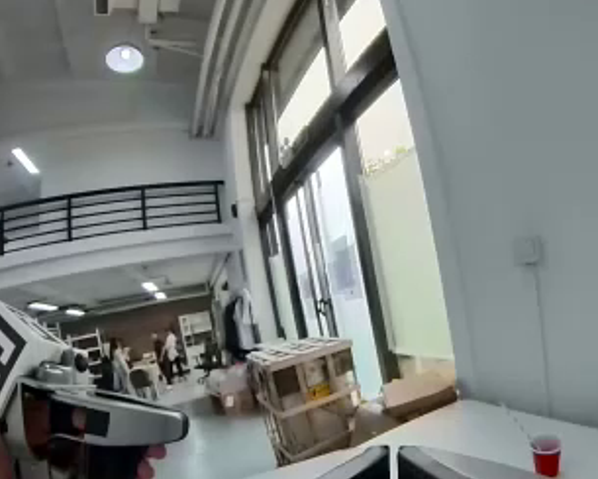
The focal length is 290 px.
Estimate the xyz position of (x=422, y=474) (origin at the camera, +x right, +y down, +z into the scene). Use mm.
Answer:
(34, 71, 67)

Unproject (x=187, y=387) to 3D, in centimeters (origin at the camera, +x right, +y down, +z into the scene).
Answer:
(-218.3, 258.4, 515.6)

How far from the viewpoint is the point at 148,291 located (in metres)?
5.785

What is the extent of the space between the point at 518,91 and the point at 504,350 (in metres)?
0.840

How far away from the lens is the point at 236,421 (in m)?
3.504

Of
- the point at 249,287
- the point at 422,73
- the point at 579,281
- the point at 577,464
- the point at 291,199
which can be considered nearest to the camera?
the point at 577,464

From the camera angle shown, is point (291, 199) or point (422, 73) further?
point (291, 199)

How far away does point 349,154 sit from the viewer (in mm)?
2176

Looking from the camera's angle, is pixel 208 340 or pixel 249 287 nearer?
pixel 249 287

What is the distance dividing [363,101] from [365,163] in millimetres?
447

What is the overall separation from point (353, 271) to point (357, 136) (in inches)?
40.44

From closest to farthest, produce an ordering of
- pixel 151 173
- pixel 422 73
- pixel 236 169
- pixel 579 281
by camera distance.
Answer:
pixel 579 281, pixel 422 73, pixel 236 169, pixel 151 173

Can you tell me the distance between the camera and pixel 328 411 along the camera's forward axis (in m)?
1.625

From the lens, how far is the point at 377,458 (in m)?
0.081

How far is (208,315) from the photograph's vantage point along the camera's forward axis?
6.078 meters

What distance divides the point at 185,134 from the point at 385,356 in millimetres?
5755

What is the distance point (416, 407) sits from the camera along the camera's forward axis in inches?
33.72

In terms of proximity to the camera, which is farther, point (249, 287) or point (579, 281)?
point (249, 287)

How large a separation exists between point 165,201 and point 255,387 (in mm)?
4409

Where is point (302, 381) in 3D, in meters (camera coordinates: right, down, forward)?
(-0.009, 0.815, 1.623)

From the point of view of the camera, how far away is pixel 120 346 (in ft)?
17.943

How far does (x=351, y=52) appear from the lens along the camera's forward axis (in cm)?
228.4

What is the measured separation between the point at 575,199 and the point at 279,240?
3348mm
